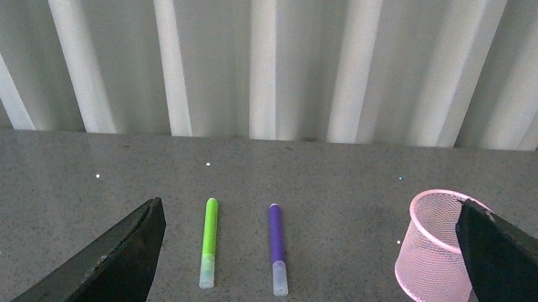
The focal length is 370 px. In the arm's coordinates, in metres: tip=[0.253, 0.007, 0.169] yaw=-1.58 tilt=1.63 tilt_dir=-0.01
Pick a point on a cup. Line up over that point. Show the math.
Cup: pixel (431, 252)
Going straight down, the gripper lands: below the image
Offset right in the image ≈ 0.146 m
Offset up in the image ≈ 0.177 m
Image right, in the arm's axes = (cos(yaw), sin(yaw)) = (cos(-1.58), sin(-1.58)) = (-0.009, -1.000)
Image up, in the arm's axes = (-sin(yaw), cos(yaw)) = (1.000, -0.009)
Move = offset right × image right + offset up × image up = 0.146 × (-0.009, -1.000) + 0.177 × (1.000, -0.009) = (0.176, -0.148) m
Target = tip + move = (0.253, 0.007) + (0.176, -0.148) = (0.429, -0.141) m
Length of the move = √(0.176² + (-0.148)²) = 0.230 m
Lined up before moving (within 0.02 m)? 0.230 ≥ 0.02, so no
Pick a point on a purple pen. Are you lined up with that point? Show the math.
Purple pen: pixel (276, 248)
Going straight down, the gripper lands: below the image
Offset right in the image ≈ 0.002 m
Offset up in the image ≈ 0.250 m
Image right, in the arm's axes = (cos(yaw), sin(yaw)) = (cos(-1.58), sin(-1.58)) = (-0.009, -1.000)
Image up, in the arm's axes = (-sin(yaw), cos(yaw)) = (1.000, -0.009)
Move = offset right × image right + offset up × image up = 0.002 × (-0.009, -1.000) + 0.250 × (1.000, -0.009) = (0.250, -0.004) m
Target = tip + move = (0.253, 0.007) + (0.250, -0.004) = (0.503, 0.003) m
Length of the move = √(0.250² + (-0.004)²) = 0.250 m
Lined up (within 0.02 m)? 0.250 ≥ 0.02, so no
